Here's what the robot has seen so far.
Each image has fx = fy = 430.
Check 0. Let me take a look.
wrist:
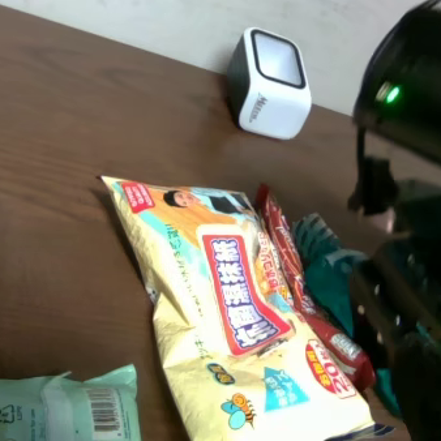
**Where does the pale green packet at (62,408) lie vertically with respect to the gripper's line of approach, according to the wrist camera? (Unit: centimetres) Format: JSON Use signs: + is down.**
{"down_cm": 9.7}

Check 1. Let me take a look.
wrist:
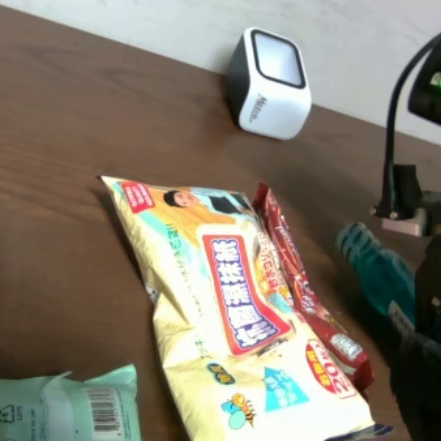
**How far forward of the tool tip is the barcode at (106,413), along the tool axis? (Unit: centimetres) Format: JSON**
{"result_cm": 6.7}

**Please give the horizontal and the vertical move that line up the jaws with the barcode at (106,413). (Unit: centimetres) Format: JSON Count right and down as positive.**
{"right_cm": -3.8, "down_cm": 10.5}

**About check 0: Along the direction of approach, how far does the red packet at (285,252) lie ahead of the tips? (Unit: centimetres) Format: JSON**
{"result_cm": 20.4}

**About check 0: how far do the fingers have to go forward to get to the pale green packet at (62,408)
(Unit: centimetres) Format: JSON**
{"result_cm": 6.2}

